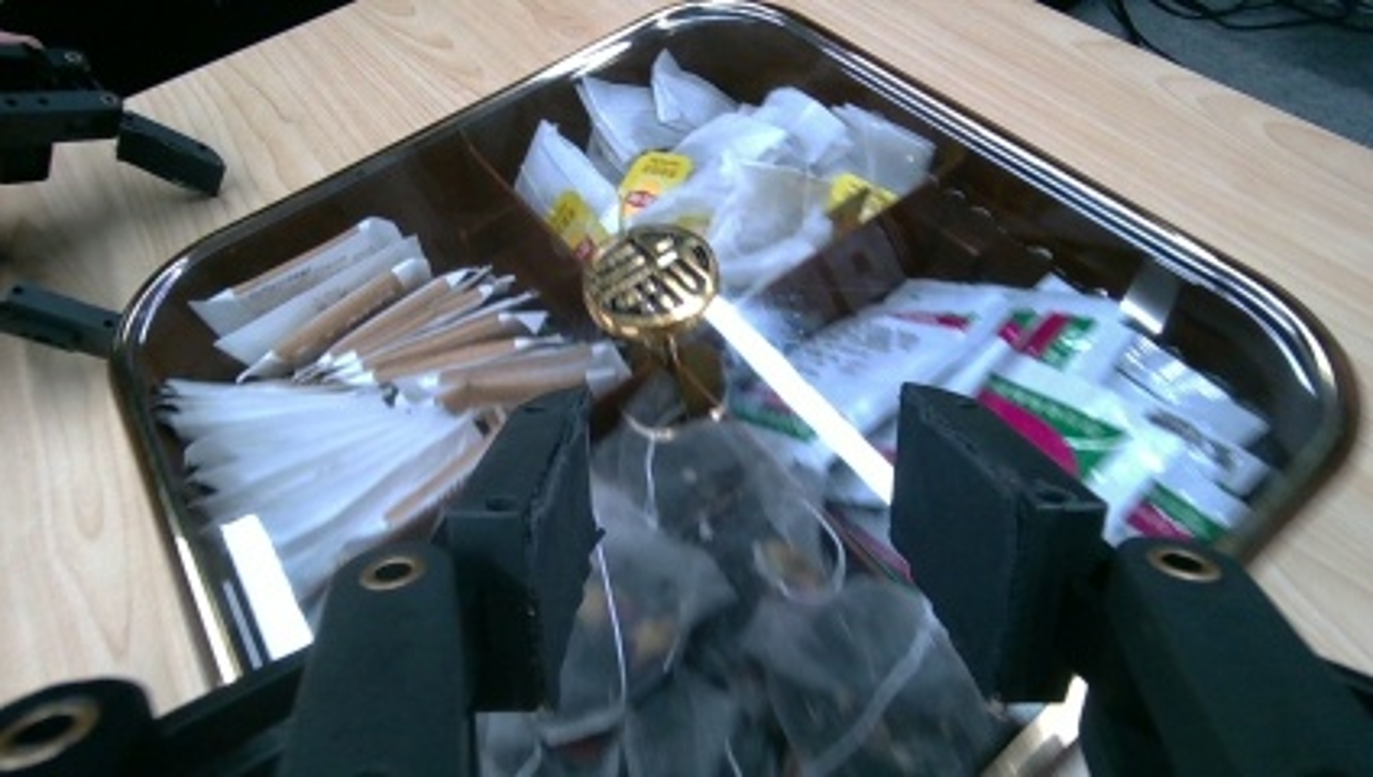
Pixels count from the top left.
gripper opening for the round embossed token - 3 cm
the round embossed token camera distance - 17 cm
